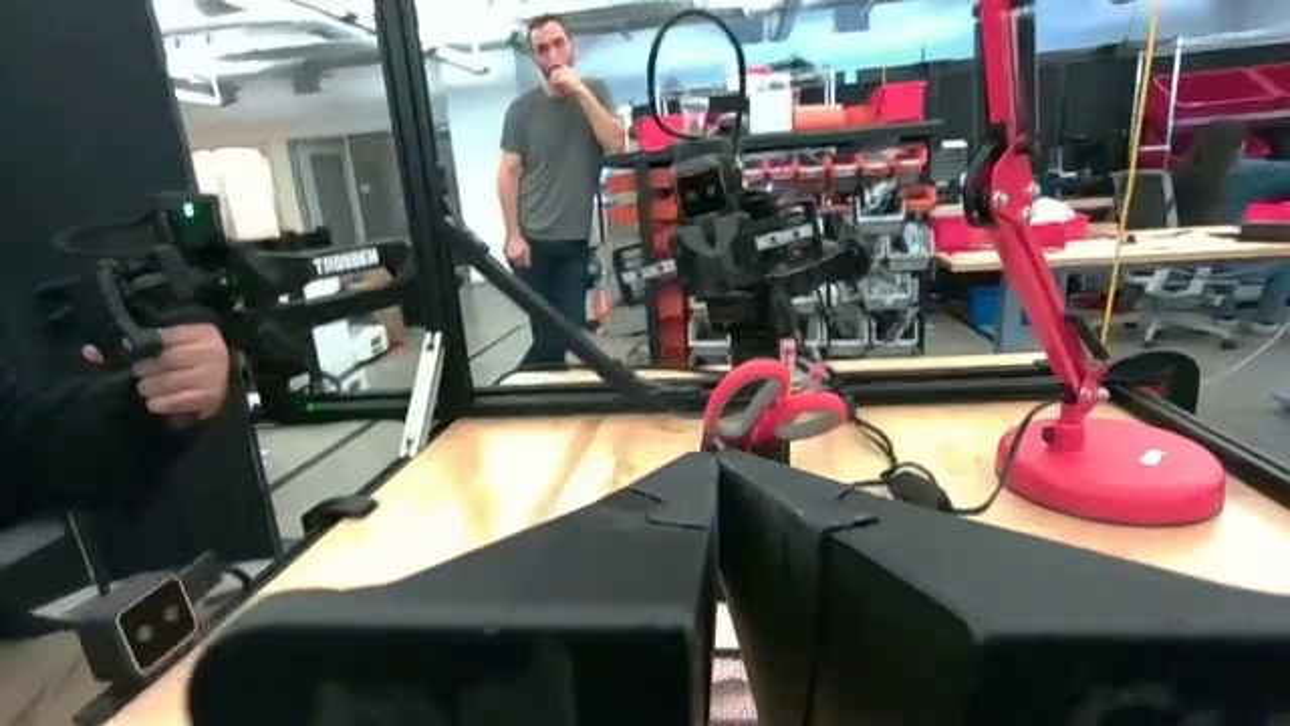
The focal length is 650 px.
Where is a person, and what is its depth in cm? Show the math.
Location: (553, 164)
Opposite edges: (503, 158), (598, 178)
Span in the image = √((598 − 503)² + (178 − 158)²) = 97 px
Real span ≈ 35.9 cm
Distance = focal length × real span / span in the image = 650 × 35.9 / 97 = 240.6 cm
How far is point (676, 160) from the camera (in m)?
0.612
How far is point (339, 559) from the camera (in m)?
0.491
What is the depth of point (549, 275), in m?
2.559
